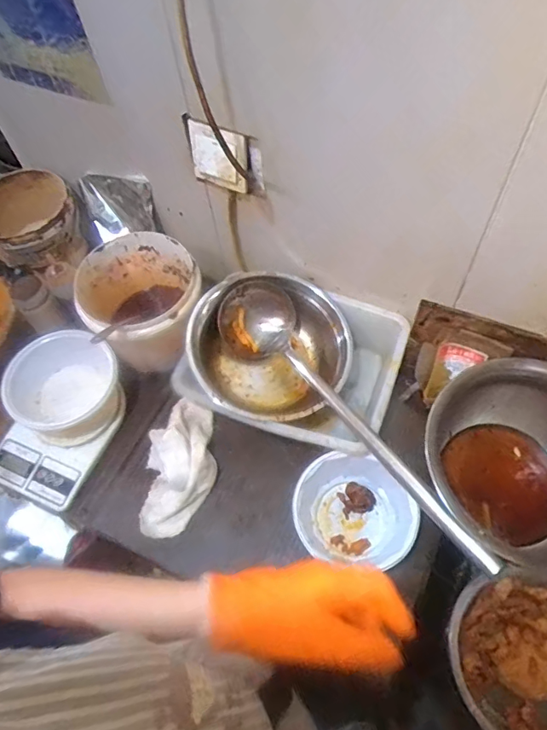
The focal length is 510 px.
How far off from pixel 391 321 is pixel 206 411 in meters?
0.327

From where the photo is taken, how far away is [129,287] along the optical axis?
3.010 ft

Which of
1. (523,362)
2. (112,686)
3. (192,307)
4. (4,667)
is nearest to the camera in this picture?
(4,667)

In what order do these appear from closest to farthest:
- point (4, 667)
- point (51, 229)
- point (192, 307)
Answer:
point (4, 667), point (192, 307), point (51, 229)

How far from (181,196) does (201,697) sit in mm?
684

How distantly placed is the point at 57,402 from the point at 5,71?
0.588 metres

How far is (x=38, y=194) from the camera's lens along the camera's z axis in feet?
3.151

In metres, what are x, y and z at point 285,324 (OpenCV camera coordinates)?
(0.019, -0.067, 0.834)

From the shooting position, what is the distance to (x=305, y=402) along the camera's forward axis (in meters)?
0.803

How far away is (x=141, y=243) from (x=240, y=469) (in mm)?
411

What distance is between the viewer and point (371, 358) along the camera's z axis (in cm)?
85.6

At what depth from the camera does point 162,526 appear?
29.08 inches

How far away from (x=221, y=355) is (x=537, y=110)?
1.751 feet

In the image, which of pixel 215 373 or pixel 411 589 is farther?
pixel 215 373

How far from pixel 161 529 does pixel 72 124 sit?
0.878 m

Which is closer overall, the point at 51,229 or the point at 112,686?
the point at 112,686

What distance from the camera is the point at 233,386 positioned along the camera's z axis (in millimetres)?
817

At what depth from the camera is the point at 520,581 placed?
629 mm

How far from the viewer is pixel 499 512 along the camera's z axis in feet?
2.388

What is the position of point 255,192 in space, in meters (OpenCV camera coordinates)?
(-0.027, -0.250, 0.734)

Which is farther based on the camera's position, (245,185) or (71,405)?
(71,405)

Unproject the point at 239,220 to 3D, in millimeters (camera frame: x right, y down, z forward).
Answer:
(-54, -231, 810)

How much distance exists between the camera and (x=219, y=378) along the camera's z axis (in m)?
0.815
